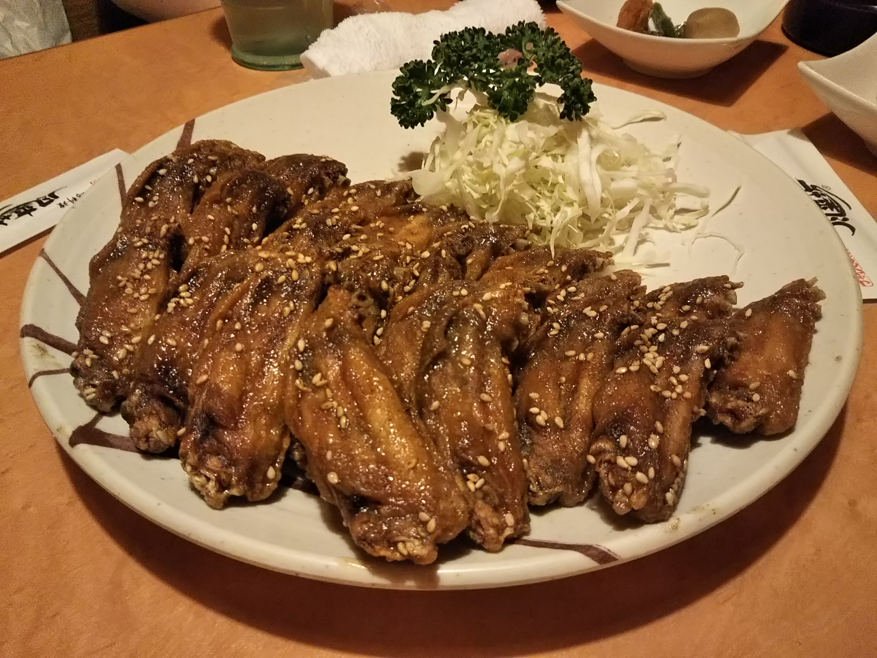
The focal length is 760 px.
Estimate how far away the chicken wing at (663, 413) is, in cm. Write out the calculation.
Endpoints: (687, 281), (618, 514)
Real size ~ 7.4 cm
Size in the image = sqrt((687 - 618)**2 + (514 - 281)**2) = 243 px
Depth = focal length * real size / size in the image = 760 * 7.4 / 243 = 23.1 cm
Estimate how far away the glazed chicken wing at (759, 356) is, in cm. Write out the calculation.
Endpoints: (800, 279), (762, 434)
Real size ~ 5.4 cm
Size in the image = sqrt((800 - 762)**2 + (434 - 279)**2) = 160 px
Depth = focal length * real size / size in the image = 760 * 5.4 / 160 = 25.6 cm
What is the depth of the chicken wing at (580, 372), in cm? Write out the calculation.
Endpoints: (597, 276), (535, 505)
Real size ~ 7.4 cm
Size in the image = sqrt((597 - 535)**2 + (505 - 276)**2) = 237 px
Depth = focal length * real size / size in the image = 760 * 7.4 / 237 = 23.7 cm
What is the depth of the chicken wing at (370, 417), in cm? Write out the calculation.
Endpoints: (314, 311), (433, 562)
Real size ~ 8.0 cm
Size in the image = sqrt((433 - 314)**2 + (562 - 311)**2) = 278 px
Depth = focal length * real size / size in the image = 760 * 8.0 / 278 = 21.9 cm
